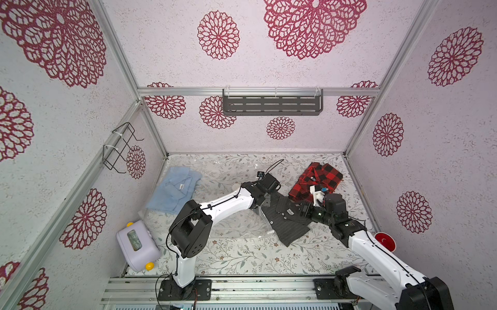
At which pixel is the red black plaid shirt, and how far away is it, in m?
(326, 173), 1.089 m
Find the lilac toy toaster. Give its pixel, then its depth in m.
(139, 249), 0.756 m
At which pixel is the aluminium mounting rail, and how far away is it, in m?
(241, 291), 0.766 m
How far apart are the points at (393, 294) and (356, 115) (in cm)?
88.8
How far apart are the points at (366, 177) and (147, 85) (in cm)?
126.2
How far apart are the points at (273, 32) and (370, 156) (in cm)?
80.5
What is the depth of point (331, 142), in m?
1.228
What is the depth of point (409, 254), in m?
0.813
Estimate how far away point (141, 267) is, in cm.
75.9
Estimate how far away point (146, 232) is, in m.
0.810
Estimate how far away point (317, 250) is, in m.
0.858
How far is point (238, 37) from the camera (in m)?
0.785
